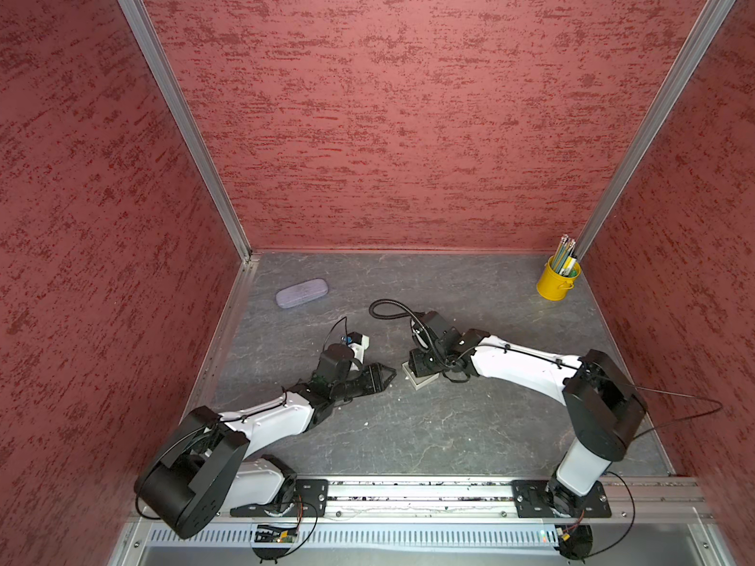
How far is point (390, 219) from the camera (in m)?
1.147
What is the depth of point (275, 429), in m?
0.532
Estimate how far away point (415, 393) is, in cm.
91.1
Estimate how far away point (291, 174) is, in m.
1.026
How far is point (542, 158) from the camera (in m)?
0.983
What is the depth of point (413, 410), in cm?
88.5
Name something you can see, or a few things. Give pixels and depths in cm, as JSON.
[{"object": "purple glasses case", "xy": [299, 293], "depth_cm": 107.8}, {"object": "yellow pencil cup", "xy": [550, 285], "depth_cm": 105.5}, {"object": "colored pencils bundle", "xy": [564, 263], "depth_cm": 105.2}]
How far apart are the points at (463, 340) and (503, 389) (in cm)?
34.7
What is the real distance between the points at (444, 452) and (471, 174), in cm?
75.4
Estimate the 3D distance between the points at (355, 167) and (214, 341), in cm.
67.8
